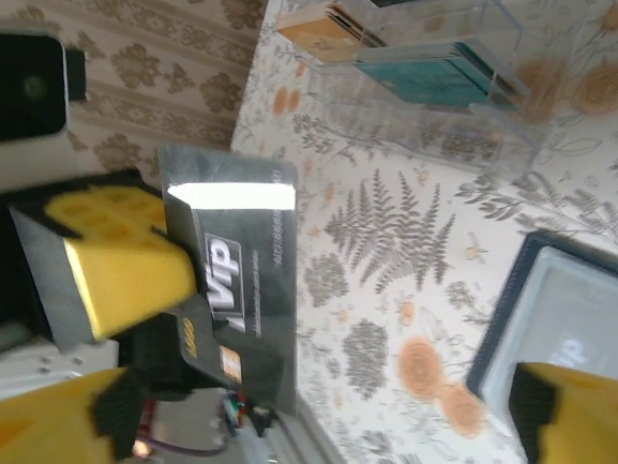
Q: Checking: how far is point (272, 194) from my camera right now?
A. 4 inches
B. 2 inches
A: A.
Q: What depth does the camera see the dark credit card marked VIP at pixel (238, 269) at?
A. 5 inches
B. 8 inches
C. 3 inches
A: A.
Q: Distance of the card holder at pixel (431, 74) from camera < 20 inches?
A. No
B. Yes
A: B.
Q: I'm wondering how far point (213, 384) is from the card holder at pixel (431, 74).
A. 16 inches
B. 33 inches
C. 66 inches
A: A.
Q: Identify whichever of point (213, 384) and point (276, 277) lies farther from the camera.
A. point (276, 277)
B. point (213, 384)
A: B.
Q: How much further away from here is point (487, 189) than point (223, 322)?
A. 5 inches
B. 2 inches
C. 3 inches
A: A.
